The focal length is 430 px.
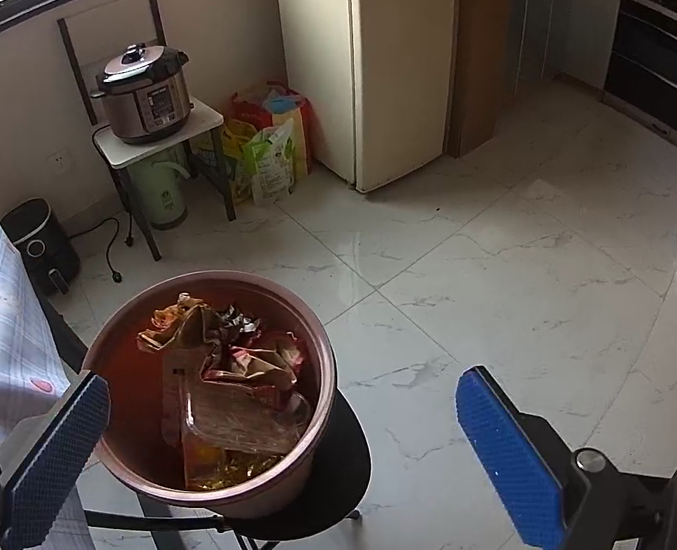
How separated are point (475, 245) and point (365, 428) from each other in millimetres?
777

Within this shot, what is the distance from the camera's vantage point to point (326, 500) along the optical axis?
55.5cm

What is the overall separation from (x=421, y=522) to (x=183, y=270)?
1100 mm

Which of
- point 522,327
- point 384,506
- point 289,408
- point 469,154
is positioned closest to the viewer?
point 289,408

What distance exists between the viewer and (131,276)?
141.5 centimetres

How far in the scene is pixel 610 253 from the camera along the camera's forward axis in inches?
57.50

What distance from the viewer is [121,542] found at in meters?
0.812

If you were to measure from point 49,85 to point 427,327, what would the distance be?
1.507 m

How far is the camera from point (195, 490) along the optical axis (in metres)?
0.412

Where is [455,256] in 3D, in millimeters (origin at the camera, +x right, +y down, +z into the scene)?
(409, -60, 1463)

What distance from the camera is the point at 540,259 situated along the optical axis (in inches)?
56.87

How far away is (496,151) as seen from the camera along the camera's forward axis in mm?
1885

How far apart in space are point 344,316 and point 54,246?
1029 mm

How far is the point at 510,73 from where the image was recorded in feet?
6.565

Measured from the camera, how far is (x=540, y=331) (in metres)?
1.249

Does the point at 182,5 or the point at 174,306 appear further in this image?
the point at 182,5

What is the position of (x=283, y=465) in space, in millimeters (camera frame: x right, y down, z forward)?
(-42, 160, 334)

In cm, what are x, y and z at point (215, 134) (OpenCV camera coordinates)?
(-39.7, -46.1, 132.3)

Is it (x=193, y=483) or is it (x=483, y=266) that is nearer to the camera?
(x=193, y=483)

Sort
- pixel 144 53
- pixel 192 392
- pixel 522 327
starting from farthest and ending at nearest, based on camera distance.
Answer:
pixel 522 327, pixel 144 53, pixel 192 392

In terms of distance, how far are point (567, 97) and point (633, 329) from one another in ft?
5.725

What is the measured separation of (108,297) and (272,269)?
0.592 metres

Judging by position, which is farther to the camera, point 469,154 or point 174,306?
point 469,154
